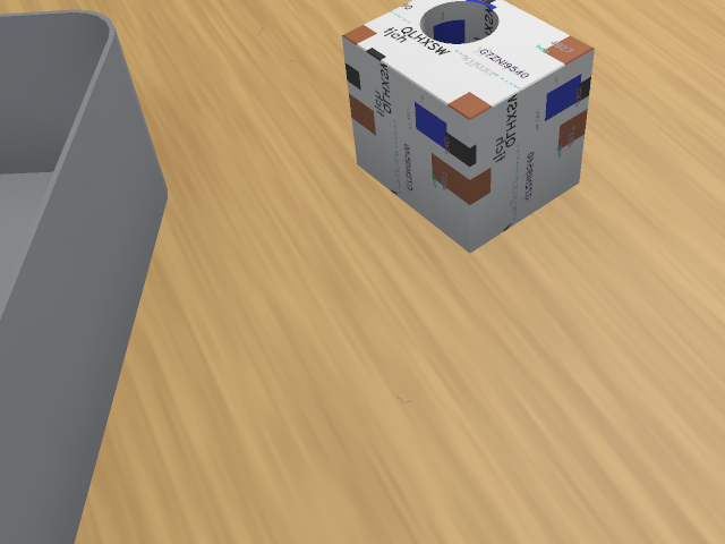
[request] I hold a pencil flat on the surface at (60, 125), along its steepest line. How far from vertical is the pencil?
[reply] 0°.
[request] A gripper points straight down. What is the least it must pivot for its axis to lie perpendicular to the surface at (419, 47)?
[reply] 0°.
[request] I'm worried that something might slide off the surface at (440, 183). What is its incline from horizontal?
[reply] 90°.
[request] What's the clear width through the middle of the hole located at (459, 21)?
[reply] 3.0 cm.
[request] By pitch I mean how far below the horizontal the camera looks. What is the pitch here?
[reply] 47°.
